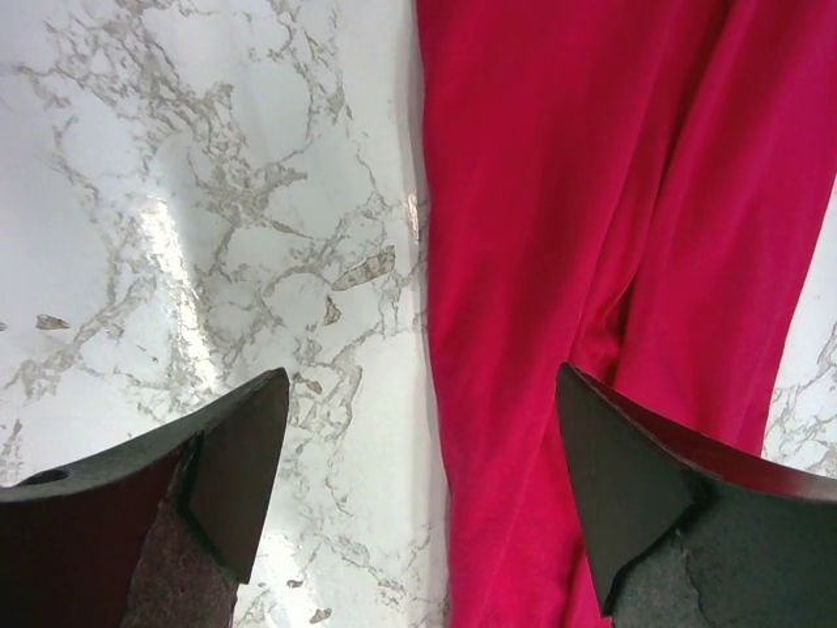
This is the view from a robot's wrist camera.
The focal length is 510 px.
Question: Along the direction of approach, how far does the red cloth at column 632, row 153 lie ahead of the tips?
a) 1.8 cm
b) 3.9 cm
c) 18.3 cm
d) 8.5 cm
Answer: d

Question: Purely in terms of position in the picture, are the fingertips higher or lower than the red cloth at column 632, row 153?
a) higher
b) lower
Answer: b

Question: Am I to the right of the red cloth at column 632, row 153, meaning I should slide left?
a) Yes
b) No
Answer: b

